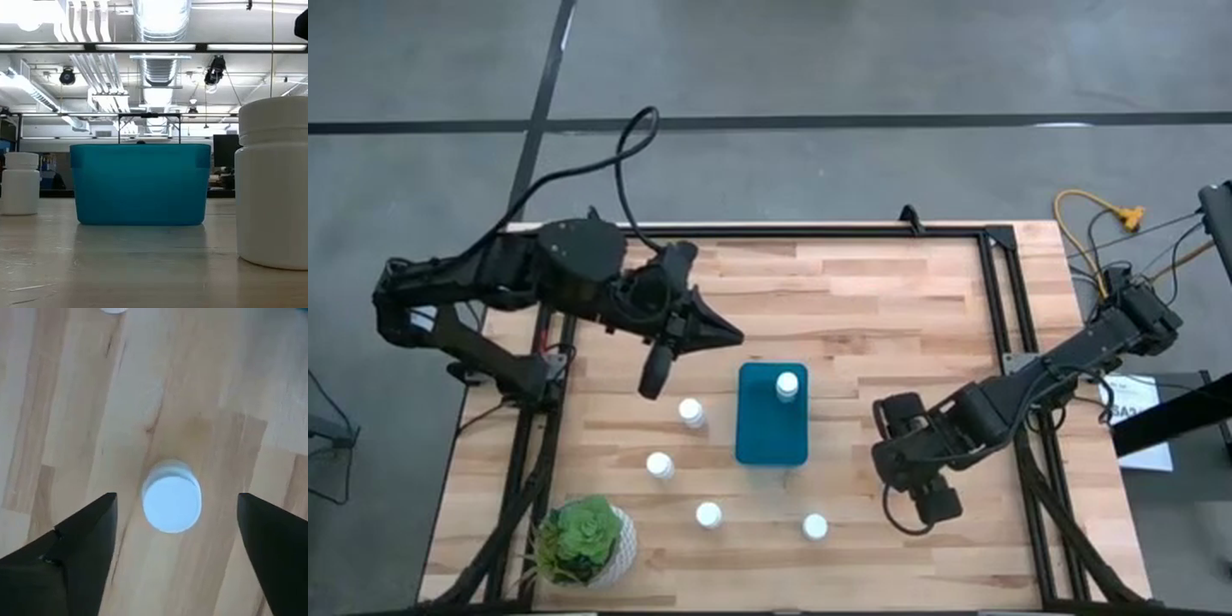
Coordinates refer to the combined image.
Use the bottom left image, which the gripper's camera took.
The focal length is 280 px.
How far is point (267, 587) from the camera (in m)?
0.086
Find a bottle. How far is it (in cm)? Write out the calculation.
Pixel: (172, 493)
Opposite edges: (140, 496), (201, 496)
Size in pixels = 201 - 140 = 61 px
Physical size ≈ 3.7 cm
Depth = focal length * physical size / size in pixels = 280 * 3.7 / 61 = 17.0 cm
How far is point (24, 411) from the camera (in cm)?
23.6
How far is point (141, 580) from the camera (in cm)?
25.3
